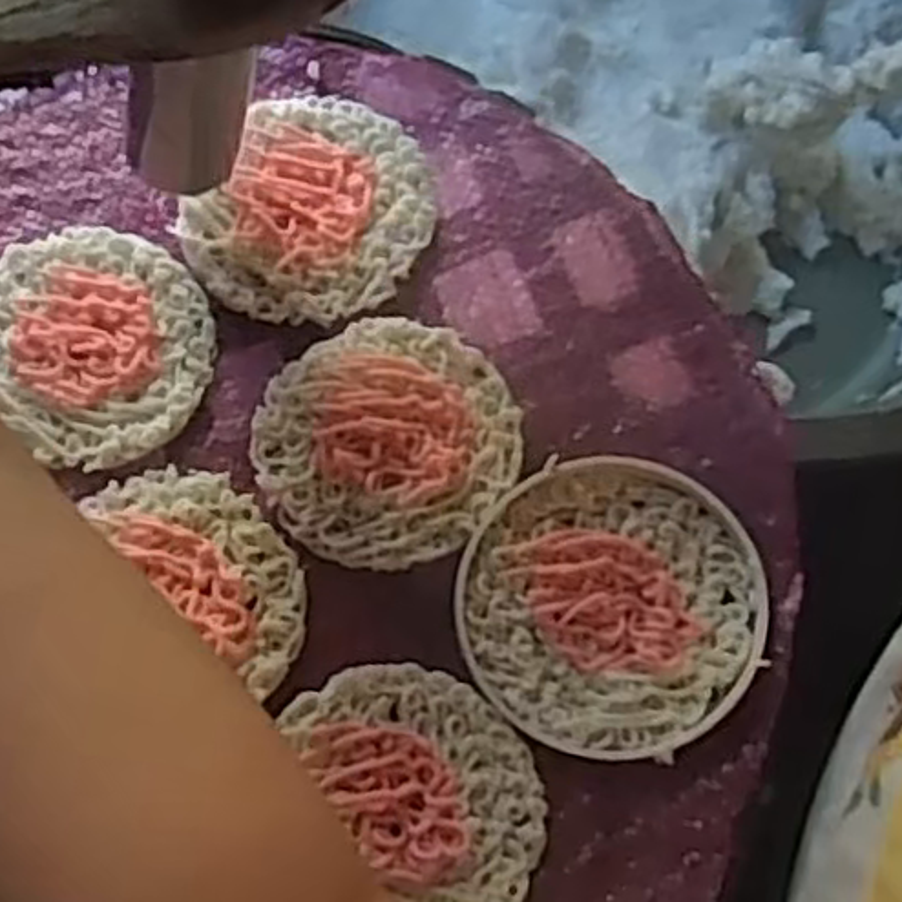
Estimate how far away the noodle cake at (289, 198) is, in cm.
38.6
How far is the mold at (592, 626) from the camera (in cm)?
34.9
